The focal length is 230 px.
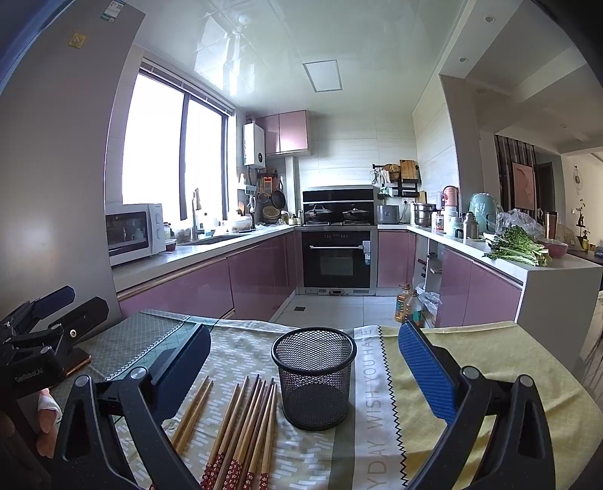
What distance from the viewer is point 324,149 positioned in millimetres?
2746

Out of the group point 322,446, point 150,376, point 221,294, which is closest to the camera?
point 150,376

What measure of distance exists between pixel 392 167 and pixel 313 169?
40.06 inches

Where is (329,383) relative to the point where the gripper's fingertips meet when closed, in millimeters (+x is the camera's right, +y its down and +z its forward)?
(24, 79, 68)

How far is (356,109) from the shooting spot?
7.812ft

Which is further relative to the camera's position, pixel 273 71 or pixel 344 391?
pixel 273 71

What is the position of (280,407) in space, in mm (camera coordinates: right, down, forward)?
(-29, 183, 248)

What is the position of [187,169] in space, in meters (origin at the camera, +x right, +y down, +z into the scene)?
(-1.021, -0.807, 1.740)

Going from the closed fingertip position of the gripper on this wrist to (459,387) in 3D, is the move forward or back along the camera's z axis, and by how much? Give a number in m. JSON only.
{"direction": "back", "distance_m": 0.070}

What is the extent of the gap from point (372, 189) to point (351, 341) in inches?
105.82

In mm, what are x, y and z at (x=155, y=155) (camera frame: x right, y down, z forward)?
(-1099, -784, 1330)

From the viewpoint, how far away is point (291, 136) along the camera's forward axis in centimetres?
254.3

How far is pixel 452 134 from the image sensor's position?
4.478 ft

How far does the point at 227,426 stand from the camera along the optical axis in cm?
20.8

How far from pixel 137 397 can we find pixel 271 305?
1.903m

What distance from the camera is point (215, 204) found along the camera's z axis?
225.0cm

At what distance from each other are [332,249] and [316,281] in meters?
0.405

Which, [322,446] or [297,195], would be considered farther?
[297,195]

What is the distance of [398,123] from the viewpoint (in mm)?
2437

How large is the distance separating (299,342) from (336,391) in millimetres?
74

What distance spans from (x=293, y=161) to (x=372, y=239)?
1.438m

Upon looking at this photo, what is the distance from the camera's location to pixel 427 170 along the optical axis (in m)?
2.175

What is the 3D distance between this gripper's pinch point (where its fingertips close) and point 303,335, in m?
0.139

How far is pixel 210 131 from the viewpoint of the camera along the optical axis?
2.001m

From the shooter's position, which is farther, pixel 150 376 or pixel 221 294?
pixel 221 294

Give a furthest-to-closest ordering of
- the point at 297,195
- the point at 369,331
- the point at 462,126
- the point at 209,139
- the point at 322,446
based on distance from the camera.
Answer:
1. the point at 297,195
2. the point at 209,139
3. the point at 462,126
4. the point at 369,331
5. the point at 322,446

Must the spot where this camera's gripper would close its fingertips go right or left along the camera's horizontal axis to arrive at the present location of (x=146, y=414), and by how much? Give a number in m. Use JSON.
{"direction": "left", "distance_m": 0.046}
